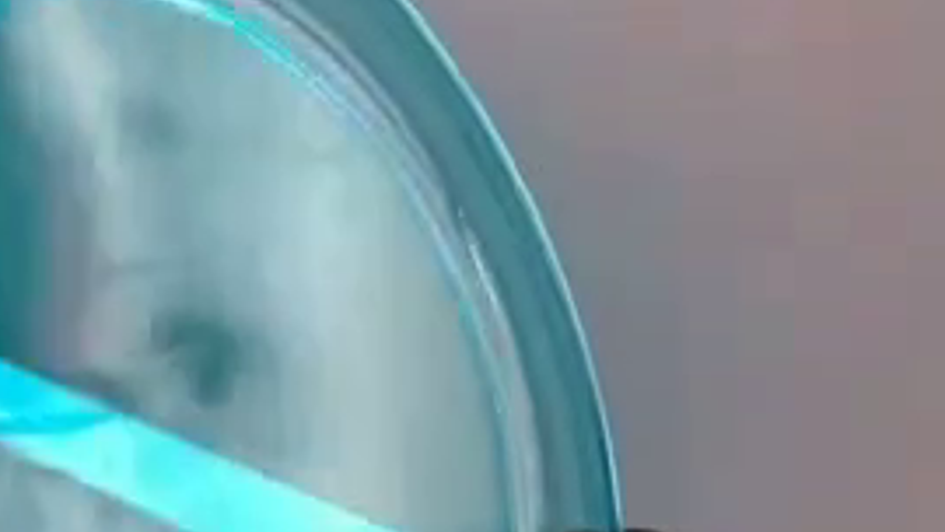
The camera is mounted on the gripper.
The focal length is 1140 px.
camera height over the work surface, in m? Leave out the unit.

0.159

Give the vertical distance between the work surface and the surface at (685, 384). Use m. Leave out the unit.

0.000

